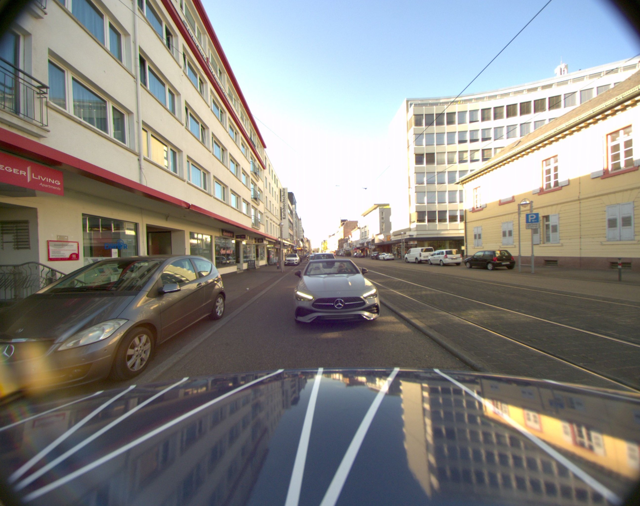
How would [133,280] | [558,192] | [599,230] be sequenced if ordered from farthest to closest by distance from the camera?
[558,192], [599,230], [133,280]

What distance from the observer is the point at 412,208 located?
38293 millimetres

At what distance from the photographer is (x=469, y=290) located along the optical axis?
868 cm

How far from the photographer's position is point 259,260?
26331 mm

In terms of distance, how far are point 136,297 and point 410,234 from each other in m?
37.1

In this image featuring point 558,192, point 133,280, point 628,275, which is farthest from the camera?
point 558,192

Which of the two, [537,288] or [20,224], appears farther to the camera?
[537,288]

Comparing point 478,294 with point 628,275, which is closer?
point 478,294

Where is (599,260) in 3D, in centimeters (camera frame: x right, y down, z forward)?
(1624, 26, 1314)

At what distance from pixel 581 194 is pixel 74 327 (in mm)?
22573

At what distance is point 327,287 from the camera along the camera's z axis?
495 centimetres

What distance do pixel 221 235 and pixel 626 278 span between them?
21738 millimetres

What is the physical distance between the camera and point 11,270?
518cm

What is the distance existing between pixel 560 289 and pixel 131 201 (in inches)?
610

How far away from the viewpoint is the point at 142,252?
846 cm

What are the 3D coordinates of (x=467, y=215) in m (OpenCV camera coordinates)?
(15.88, -4.31, 24.40)

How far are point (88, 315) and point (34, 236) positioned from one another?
4.64 m

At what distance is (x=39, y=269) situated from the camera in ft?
17.3

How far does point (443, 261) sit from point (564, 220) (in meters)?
8.56

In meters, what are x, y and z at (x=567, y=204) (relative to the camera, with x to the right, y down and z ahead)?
(16.12, -3.32, 14.69)

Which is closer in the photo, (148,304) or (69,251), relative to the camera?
(148,304)

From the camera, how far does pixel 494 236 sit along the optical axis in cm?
2084

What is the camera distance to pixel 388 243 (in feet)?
164
